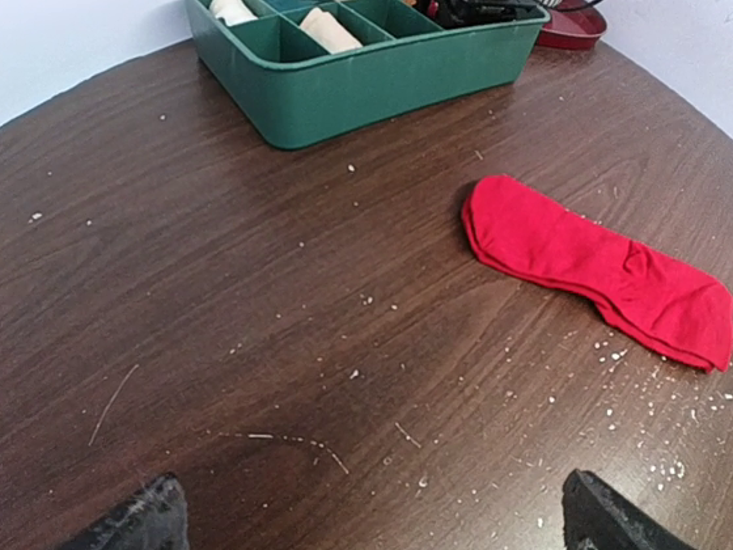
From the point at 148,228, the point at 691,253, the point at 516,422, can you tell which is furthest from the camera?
the point at 691,253

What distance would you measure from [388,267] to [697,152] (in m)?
0.43

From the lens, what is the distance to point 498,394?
0.777ft

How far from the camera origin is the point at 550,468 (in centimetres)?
21.5

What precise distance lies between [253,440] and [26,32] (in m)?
0.45

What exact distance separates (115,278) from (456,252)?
0.741ft

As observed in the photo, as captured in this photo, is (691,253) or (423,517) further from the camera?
(691,253)

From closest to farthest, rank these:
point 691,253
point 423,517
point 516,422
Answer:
point 423,517, point 516,422, point 691,253

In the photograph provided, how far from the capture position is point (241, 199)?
298mm

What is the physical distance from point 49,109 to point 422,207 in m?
0.39

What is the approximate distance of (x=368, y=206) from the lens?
0.30 m

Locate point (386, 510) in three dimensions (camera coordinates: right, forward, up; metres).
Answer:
(0.010, 0.198, -0.117)

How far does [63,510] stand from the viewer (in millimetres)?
175

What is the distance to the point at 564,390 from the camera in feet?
0.79

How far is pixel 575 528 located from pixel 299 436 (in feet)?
0.52

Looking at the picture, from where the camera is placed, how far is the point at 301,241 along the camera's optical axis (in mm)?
282

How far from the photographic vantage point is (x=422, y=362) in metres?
0.24

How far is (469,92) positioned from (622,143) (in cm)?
17.1

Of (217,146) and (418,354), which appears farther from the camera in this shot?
(217,146)

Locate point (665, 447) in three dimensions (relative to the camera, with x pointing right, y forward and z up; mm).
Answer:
(191, 222, -110)

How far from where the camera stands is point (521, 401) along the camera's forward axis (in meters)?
0.23

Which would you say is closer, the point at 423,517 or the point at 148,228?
the point at 423,517

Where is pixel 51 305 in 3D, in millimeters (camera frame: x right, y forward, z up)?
(-207, 239, -20)
